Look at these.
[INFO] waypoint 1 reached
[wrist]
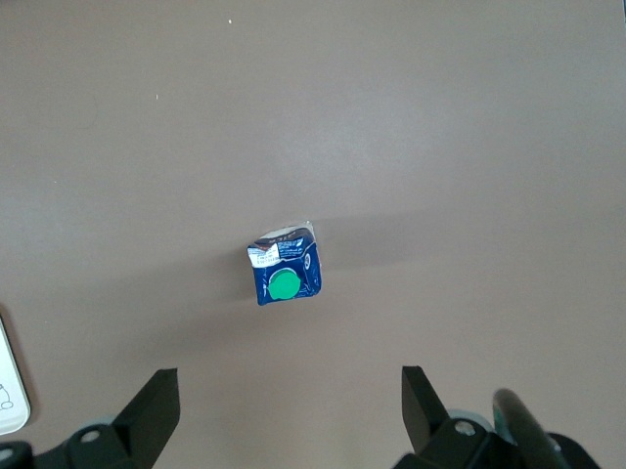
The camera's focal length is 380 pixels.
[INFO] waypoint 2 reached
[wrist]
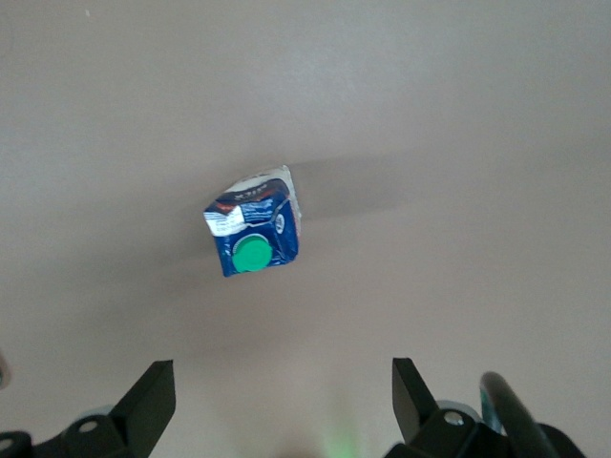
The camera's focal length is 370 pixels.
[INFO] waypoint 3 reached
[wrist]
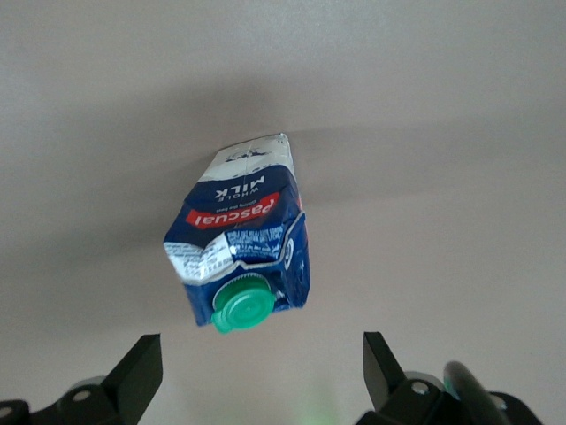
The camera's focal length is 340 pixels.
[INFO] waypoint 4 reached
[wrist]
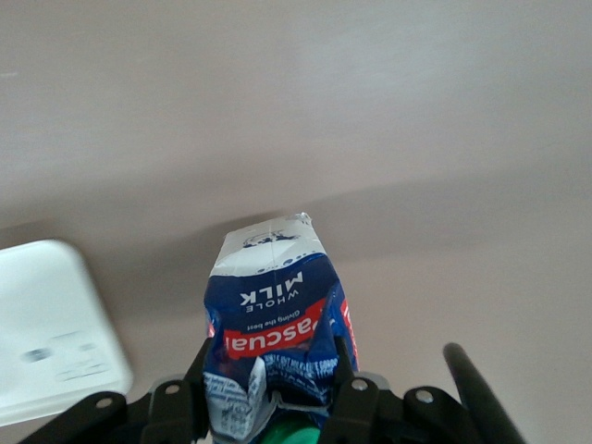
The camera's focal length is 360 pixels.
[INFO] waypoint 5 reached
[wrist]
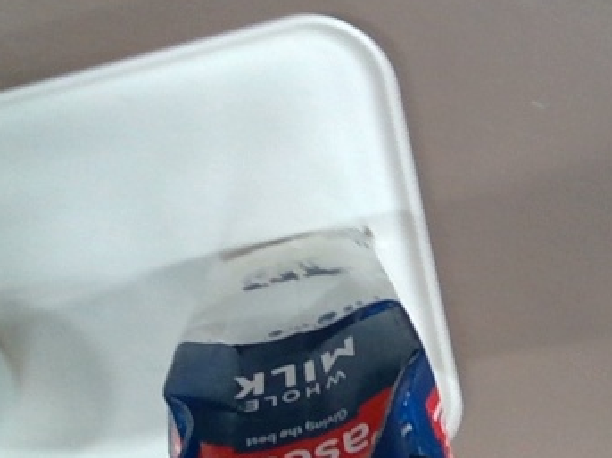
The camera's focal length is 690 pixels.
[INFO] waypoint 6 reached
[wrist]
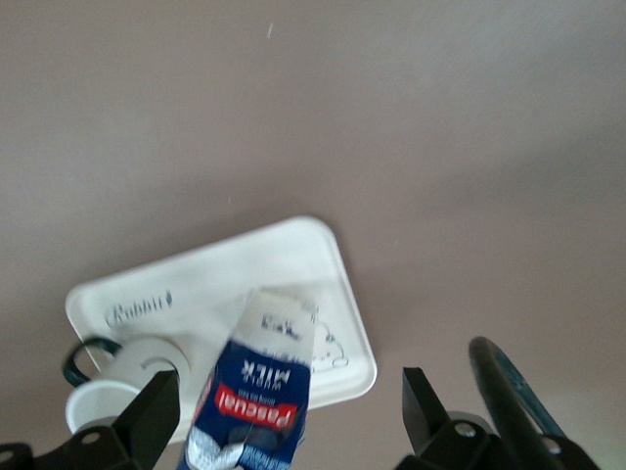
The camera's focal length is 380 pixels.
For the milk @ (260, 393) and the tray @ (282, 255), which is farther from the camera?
The tray.
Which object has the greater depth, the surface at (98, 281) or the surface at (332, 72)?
The surface at (98, 281).
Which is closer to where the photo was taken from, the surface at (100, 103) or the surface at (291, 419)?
The surface at (291, 419).
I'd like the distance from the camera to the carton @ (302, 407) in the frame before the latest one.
Approx. 14.2 centimeters.
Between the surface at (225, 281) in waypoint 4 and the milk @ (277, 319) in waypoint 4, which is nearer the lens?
The milk @ (277, 319) in waypoint 4.
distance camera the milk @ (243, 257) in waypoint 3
Approx. 18.0 centimeters.
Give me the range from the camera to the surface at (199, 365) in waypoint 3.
Approx. 47.4 centimeters.
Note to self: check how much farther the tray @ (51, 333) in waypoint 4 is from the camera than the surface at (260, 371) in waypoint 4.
Approx. 31.2 centimeters.
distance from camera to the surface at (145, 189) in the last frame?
Approx. 38.0 centimeters.
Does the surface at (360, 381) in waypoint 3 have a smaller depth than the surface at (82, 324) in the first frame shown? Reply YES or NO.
YES.
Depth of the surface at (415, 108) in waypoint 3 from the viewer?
Approx. 34.0 centimeters.
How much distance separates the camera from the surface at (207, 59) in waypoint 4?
Approx. 35.0 centimeters.
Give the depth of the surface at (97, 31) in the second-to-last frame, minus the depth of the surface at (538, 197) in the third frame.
-10.6 centimeters.
